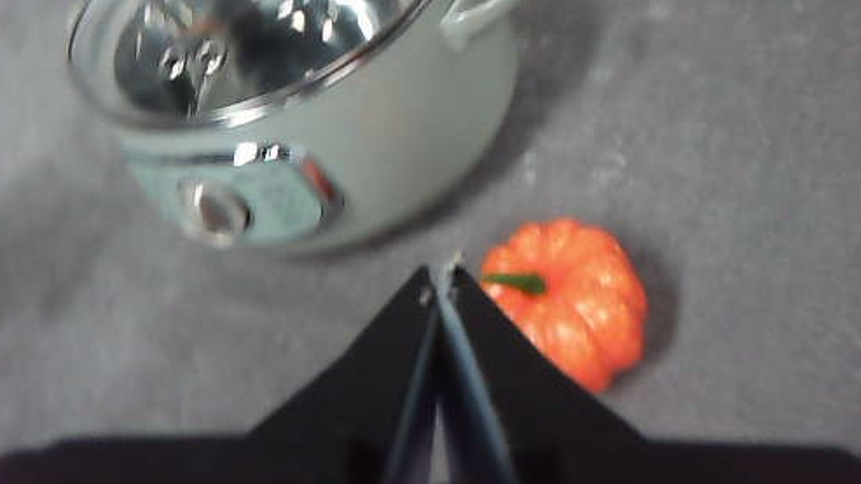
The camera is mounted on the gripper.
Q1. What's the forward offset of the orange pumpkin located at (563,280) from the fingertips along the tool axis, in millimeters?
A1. 194 millimeters

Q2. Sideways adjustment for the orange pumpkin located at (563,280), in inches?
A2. Right by 2.2 inches

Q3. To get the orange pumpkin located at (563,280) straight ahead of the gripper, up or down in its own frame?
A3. Down

